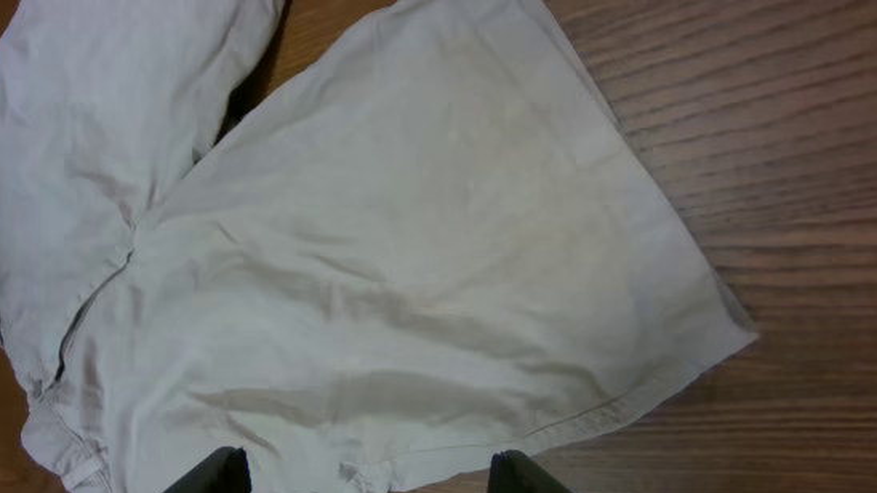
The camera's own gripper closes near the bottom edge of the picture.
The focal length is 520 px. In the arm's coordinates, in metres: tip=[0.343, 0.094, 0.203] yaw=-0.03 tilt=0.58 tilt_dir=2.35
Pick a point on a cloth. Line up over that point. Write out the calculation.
Cloth: pixel (412, 293)
Spot straight below the gripper: (531, 336)
Gap right in the picture ≈ -0.072 m
Gap up in the picture ≈ 0.021 m
Picture right, in the arm's axes = (cos(yaw), sin(yaw)) = (cos(-0.03), sin(-0.03)) = (1.000, -0.030)
Picture up, in the arm's axes = (-sin(yaw), cos(yaw)) = (0.030, 1.000)
Move = gap right * picture right + gap up * picture up = -0.072 * (1.000, -0.030) + 0.021 * (0.030, 1.000) = (-0.071, 0.023) m
Target = tip + move = (0.343, 0.094) + (-0.071, 0.023) = (0.272, 0.117) m
Distance to move = sqrt((-0.071)^2 + 0.023^2) = 0.075 m
Lined up already (within 0.02 m)? 0.075 >= 0.02, so no
